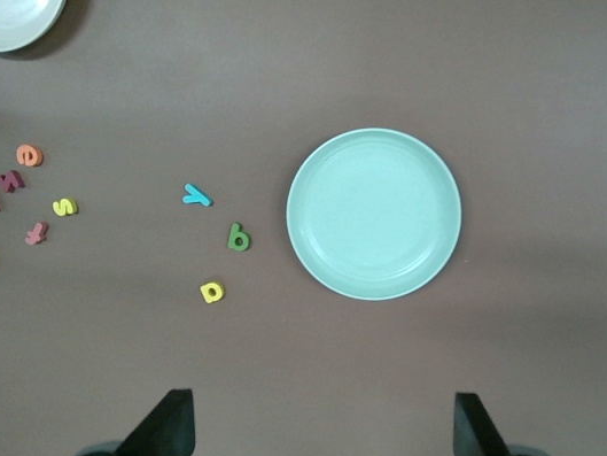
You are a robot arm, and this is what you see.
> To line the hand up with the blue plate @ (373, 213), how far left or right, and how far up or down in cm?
Right by 3.3 cm, up by 5.0 cm.
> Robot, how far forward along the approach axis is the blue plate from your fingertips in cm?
Around 37.2 cm.
